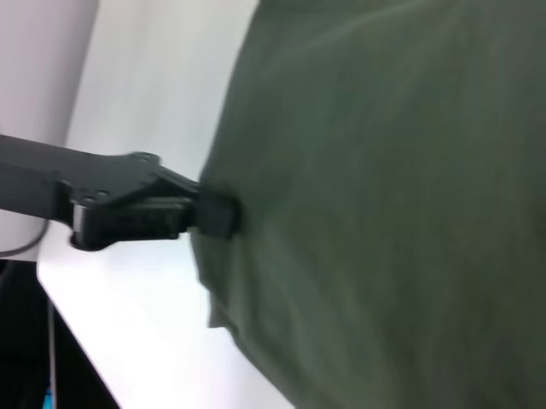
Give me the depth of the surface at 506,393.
0.198 metres
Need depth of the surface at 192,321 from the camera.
0.391 metres
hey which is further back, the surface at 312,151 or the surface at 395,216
the surface at 312,151
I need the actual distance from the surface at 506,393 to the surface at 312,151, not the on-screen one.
0.144 metres
